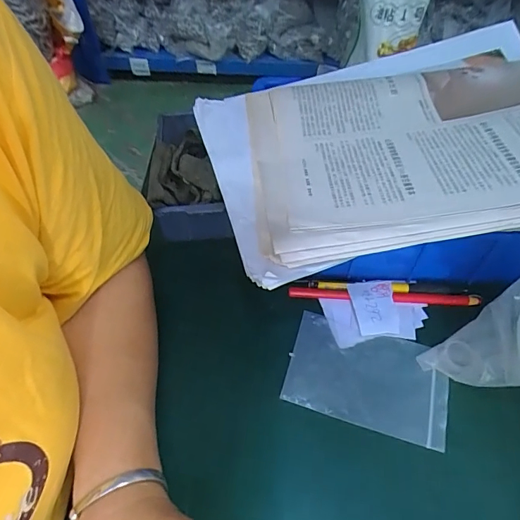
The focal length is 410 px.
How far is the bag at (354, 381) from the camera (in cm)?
32.9
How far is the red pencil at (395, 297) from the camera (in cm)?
36.6
